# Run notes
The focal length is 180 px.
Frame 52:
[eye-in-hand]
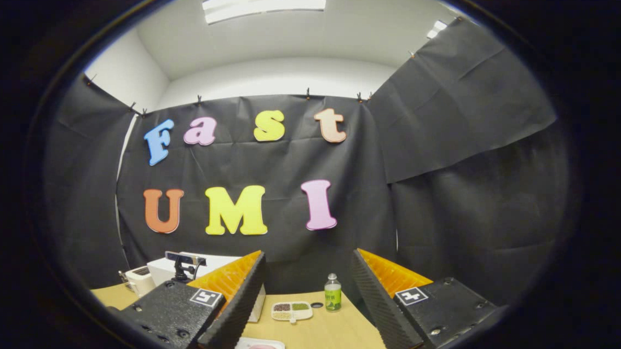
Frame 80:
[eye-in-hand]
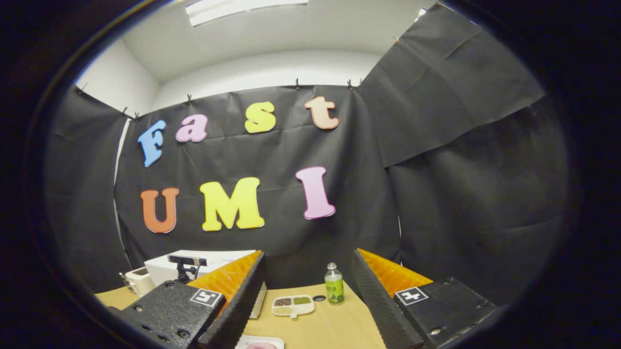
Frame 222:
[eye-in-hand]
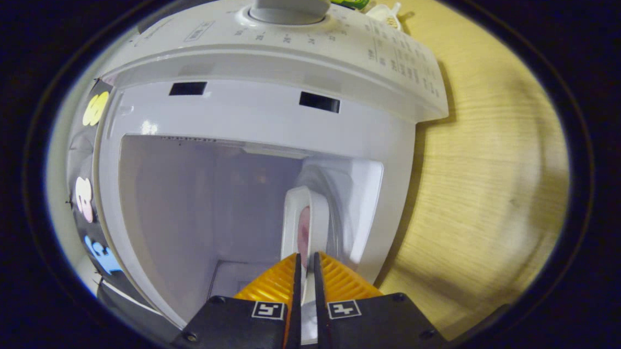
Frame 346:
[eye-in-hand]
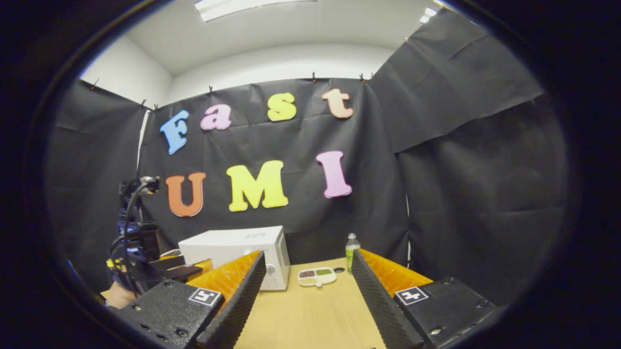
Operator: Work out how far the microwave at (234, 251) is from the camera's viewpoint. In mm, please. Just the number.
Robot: 536
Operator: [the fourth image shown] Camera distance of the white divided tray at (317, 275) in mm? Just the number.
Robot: 642
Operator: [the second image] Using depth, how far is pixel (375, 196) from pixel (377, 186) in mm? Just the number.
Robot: 64
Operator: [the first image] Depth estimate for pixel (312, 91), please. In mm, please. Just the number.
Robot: 1229
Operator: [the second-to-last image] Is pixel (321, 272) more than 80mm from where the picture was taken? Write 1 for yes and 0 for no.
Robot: 1
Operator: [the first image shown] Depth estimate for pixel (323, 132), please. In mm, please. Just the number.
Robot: 1092
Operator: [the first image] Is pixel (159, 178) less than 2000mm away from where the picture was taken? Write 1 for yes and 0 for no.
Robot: 1
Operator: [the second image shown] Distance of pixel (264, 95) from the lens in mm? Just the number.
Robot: 1092
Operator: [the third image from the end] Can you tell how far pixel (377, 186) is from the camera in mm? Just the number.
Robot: 939
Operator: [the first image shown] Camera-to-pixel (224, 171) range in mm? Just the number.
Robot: 926
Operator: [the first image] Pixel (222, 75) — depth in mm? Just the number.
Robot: 1231
